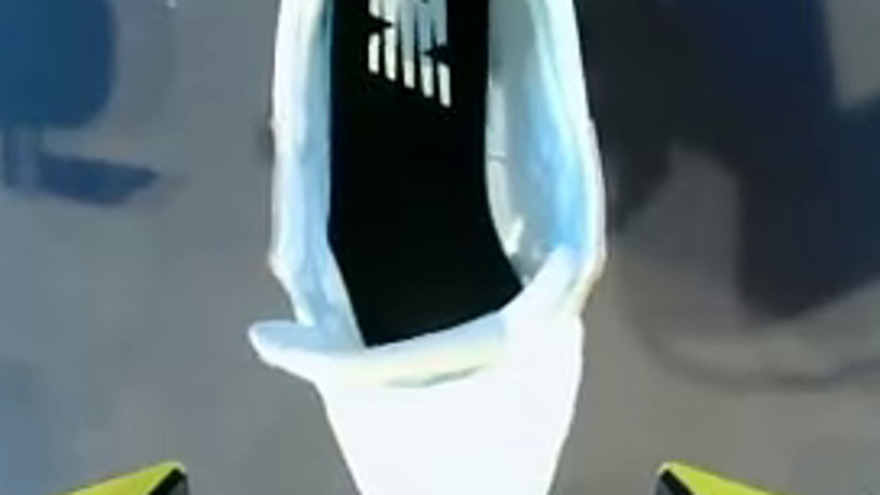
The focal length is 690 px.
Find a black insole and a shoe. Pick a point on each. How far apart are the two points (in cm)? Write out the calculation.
Black insole: at (425, 266), depth: about 25.2 cm
Shoe: at (435, 137), depth: about 24.1 cm
Difference across the image: about 4.7 cm
Depth difference = 25.2 - 24.1 = 1.1 cm
Distance = sqrt(difference across the image^2 + depth difference^2) = sqrt(4.7^2 + 1.1^2) = 4.8 cm
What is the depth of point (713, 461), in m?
0.305
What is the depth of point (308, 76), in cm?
20.1
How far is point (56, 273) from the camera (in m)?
0.317
